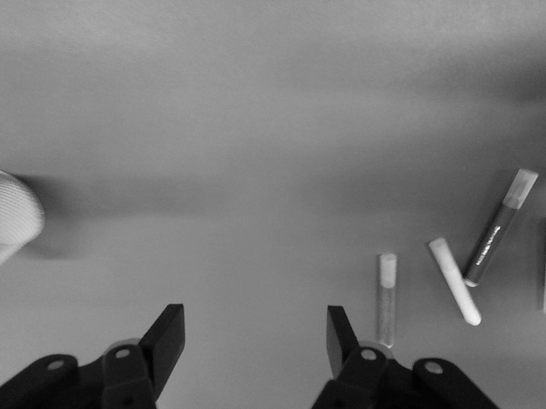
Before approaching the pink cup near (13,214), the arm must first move 216 millimeters left and 46 millimeters up.
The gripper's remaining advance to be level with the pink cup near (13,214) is 122 millimeters.
